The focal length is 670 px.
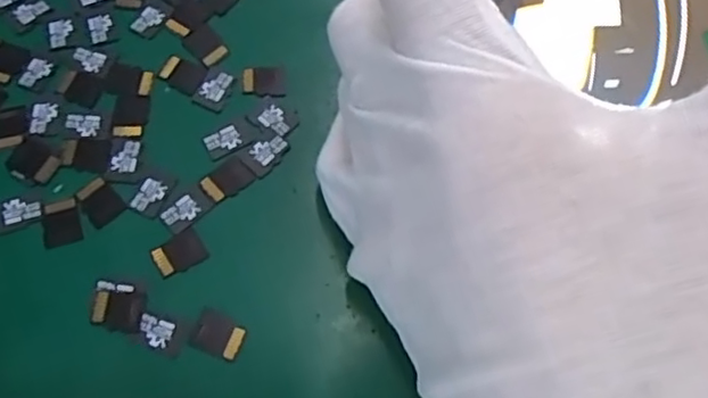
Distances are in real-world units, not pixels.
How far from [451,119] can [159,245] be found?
0.105 metres

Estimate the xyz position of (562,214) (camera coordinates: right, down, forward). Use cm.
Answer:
(4.1, 0.3, 13.1)

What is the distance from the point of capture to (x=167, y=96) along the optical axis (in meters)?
0.221

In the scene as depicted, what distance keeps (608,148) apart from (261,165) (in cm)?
11.1

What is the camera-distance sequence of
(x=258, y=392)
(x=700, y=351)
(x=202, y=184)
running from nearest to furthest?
(x=700, y=351) < (x=258, y=392) < (x=202, y=184)

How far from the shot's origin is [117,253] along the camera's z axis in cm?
19.9

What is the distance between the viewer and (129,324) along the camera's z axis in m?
0.191

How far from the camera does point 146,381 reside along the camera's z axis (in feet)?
0.606

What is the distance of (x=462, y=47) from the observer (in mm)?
138

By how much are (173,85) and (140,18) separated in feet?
0.099

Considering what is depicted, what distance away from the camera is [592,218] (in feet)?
0.431

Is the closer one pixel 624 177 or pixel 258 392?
pixel 624 177

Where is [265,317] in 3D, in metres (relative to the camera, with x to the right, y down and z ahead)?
(-0.026, 0.034, 0.195)

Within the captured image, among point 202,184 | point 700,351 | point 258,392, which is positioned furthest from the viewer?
point 202,184

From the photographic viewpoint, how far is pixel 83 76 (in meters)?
0.223

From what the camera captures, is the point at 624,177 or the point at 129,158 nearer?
the point at 624,177

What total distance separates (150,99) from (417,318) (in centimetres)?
11.8

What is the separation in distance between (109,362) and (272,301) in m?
0.048

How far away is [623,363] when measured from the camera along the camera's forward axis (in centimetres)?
13.0

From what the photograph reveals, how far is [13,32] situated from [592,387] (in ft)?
0.693

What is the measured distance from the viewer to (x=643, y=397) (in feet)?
0.422

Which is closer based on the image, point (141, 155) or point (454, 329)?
point (454, 329)

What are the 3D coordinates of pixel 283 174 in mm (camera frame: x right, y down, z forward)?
(-22, -8, 212)
